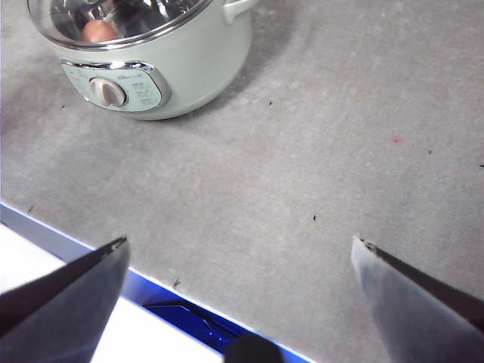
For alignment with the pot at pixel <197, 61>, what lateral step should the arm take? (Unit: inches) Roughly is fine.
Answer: left 2 inches
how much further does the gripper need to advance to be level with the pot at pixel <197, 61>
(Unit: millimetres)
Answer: approx. 275 millimetres
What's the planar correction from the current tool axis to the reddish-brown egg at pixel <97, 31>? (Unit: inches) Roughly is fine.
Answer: left 7 inches, up 4 inches
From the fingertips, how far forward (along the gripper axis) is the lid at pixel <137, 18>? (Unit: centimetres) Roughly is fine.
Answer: approx. 39 centimetres
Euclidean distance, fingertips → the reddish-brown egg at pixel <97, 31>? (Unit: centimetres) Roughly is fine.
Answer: approx. 39 centimetres
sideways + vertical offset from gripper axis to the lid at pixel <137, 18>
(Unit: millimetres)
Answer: left 147 millimetres, up 109 millimetres
